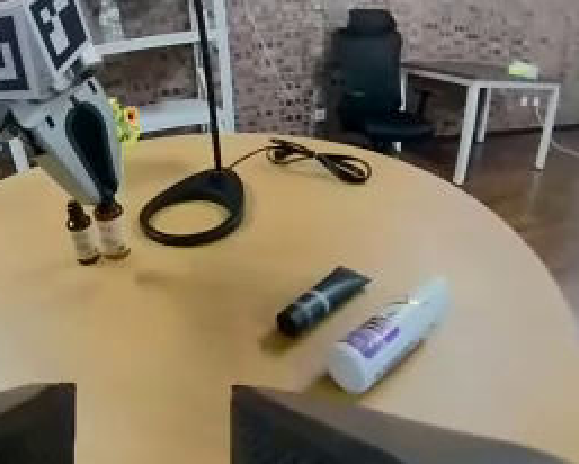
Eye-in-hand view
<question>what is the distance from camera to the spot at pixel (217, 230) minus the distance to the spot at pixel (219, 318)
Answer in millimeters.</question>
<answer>112</answer>
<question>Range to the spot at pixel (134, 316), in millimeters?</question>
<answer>296</answer>
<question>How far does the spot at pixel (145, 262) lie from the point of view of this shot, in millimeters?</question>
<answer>371</answer>
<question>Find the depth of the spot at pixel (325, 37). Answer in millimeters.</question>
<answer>2389</answer>
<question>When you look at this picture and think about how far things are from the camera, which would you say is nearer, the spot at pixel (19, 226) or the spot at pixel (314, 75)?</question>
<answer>spot at pixel (19, 226)</answer>
